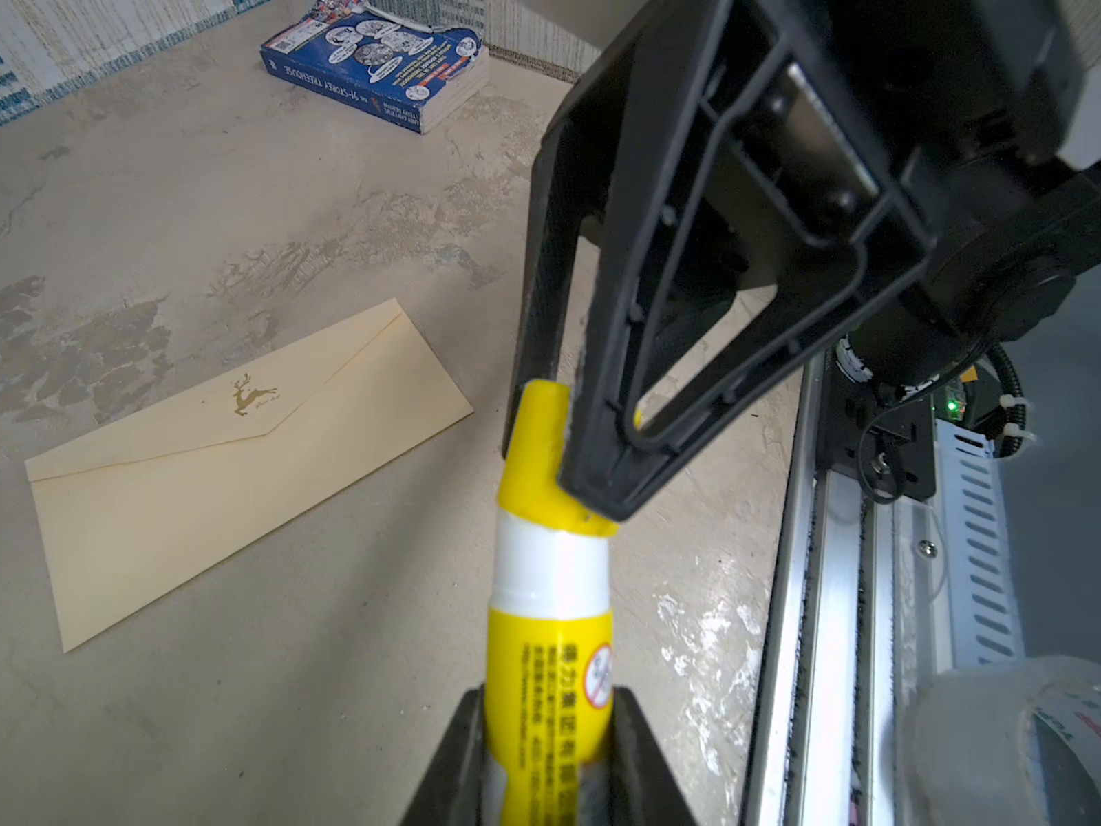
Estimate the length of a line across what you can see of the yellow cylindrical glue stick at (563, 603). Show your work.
True size ~ 2.2 cm
Endpoints: (489, 602), (610, 605)
Size in pixels = sqrt((610 - 489)**2 + (605 - 602)**2) = 121 px
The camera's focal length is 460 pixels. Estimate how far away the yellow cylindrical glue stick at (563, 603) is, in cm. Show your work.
Depth = focal length * true size / size in pixels = 460 * 2.2 / 121 = 8.4 cm
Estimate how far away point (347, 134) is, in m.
0.445
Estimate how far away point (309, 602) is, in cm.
23.3
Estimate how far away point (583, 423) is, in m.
0.079
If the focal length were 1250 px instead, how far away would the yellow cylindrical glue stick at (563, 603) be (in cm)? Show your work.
Depth = focal length * true size / size in pixels = 1250 * 2.2 / 121 = 22.7 cm
